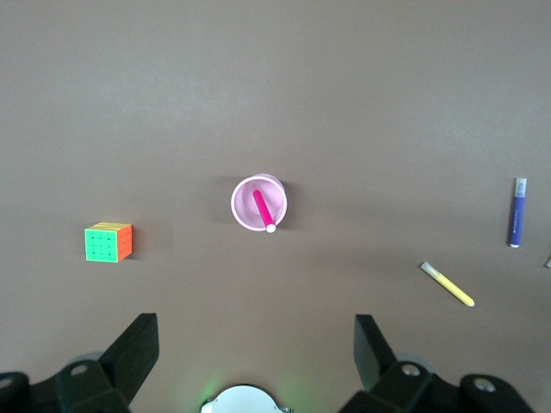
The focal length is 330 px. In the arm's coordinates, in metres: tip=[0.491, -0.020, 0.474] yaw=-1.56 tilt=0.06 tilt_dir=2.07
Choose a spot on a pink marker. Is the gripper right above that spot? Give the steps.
Pink marker: at (267, 218)
Spot straight below the gripper: (286, 213)
Error right in the image ≈ -0.026 m
Error up in the image ≈ 0.004 m
Image right, in the arm's axes = (cos(yaw), sin(yaw)) = (cos(-1.56), sin(-1.56)) = (0.011, -1.000)
Image up, in the arm's axes = (-sin(yaw), cos(yaw)) = (1.000, 0.011)
Move = error right × image right + error up × image up = -0.026 × (0.011, -1.000) + 0.004 × (1.000, 0.011) = (0.004, 0.026) m
Goal = tip + move = (0.491, -0.020) + (0.004, 0.026) = (0.495, 0.006) m
Length of the move = √(0.004² + 0.026²) = 0.026 m
Lined up (within 0.02 m)? 0.026 ≥ 0.02, so no
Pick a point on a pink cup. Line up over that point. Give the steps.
Pink cup: at (245, 211)
Spot straight below the gripper: (286, 213)
Error right in the image ≈ -0.071 m
Error up in the image ≈ 0.010 m
Image right, in the arm's axes = (cos(yaw), sin(yaw)) = (cos(-1.56), sin(-1.56)) = (0.011, -1.000)
Image up, in the arm's axes = (-sin(yaw), cos(yaw)) = (1.000, 0.011)
Move = error right × image right + error up × image up = -0.071 × (0.011, -1.000) + 0.010 × (1.000, 0.011) = (0.009, 0.071) m
Goal = tip + move = (0.491, -0.020) + (0.009, 0.071) = (0.500, 0.051) m
Length of the move = √(0.009² + 0.071²) = 0.072 m
Already lined up (within 0.02 m)? 0.072 ≥ 0.02, so no
